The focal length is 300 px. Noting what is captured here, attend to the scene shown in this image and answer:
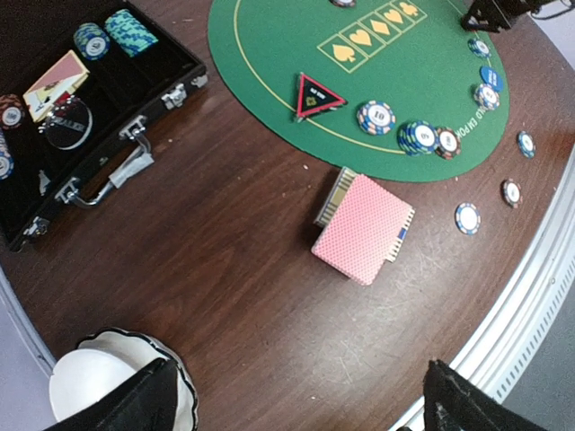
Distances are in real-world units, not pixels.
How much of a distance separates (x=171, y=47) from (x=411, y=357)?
17.65 inches

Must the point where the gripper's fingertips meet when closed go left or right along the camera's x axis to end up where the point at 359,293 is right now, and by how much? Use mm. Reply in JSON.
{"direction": "right", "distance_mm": 67}

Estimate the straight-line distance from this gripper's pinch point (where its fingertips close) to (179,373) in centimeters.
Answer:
19.0

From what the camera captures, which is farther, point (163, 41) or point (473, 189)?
point (473, 189)

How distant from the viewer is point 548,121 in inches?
15.65

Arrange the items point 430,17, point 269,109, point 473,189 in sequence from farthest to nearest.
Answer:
point 430,17 > point 473,189 > point 269,109

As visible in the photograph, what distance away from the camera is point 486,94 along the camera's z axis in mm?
354

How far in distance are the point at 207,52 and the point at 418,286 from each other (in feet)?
1.245

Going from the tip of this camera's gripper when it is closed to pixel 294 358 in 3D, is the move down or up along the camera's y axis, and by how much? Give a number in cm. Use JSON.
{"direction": "down", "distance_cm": 8.4}

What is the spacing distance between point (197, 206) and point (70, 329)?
0.207m

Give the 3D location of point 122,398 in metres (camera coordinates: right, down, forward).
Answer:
(-0.047, 0.047, 0.063)

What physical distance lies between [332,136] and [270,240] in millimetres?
134

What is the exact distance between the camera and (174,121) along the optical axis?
30.9 centimetres

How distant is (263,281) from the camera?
0.974 ft

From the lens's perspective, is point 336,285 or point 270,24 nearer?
point 336,285

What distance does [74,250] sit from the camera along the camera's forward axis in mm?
274

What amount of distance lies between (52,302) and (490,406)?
38.8cm

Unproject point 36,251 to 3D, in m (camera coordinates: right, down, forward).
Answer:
(-0.305, 0.032, 0.265)

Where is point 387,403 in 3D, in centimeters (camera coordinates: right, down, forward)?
(10.5, 20.3, 29.1)

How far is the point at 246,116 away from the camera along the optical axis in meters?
0.321

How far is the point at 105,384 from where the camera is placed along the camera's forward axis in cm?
19.2

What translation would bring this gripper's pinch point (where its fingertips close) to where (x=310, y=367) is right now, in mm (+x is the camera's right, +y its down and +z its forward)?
(15, 95, 195)

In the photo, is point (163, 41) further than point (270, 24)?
No

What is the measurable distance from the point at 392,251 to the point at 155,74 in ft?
1.054

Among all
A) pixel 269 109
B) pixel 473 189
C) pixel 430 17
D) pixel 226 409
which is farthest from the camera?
pixel 430 17

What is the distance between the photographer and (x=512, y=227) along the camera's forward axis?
347mm

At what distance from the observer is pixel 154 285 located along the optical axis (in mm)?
281
